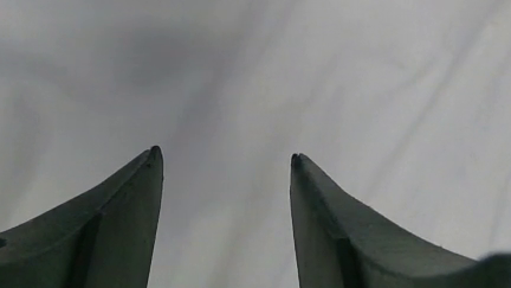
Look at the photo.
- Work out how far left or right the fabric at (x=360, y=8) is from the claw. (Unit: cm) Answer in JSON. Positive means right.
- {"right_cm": 7.2}
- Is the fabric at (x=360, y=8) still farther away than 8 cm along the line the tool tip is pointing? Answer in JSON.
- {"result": true}
